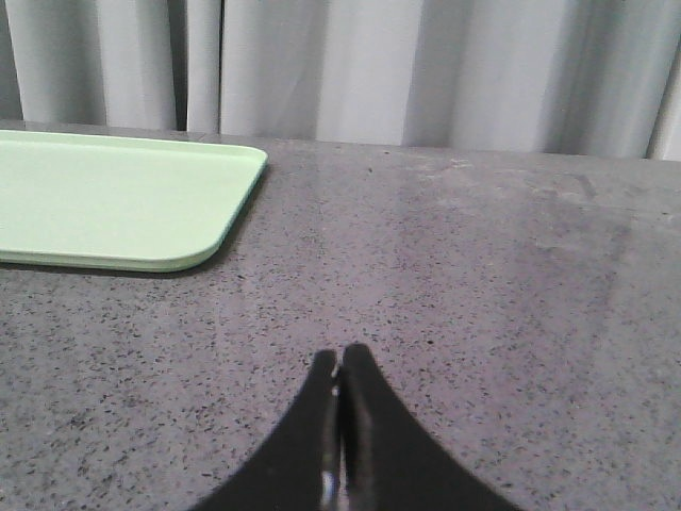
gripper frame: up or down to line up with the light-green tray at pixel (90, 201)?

down

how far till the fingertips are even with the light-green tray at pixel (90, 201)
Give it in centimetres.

30.8

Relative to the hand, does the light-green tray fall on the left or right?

left

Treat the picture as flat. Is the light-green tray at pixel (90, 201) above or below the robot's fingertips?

above

